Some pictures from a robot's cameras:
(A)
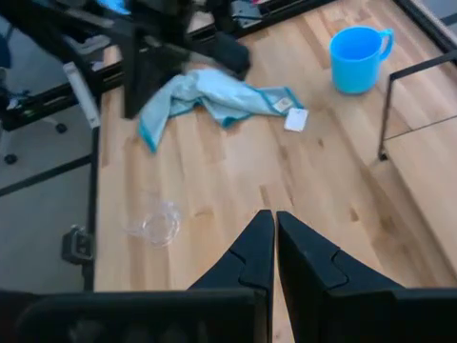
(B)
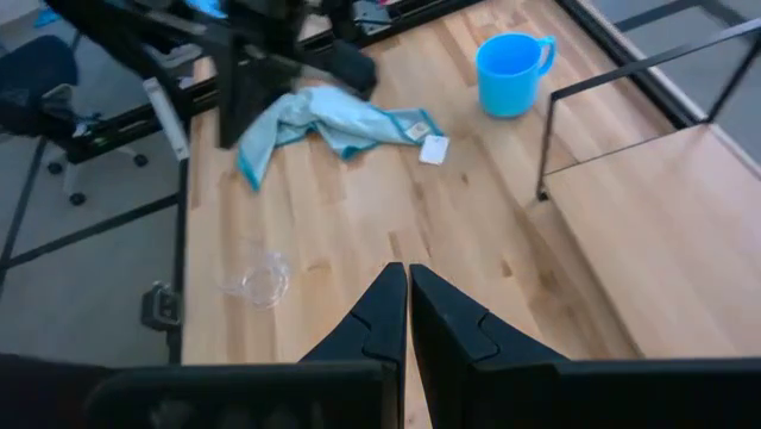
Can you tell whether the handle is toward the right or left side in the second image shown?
Right.
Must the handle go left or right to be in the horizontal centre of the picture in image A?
Left.
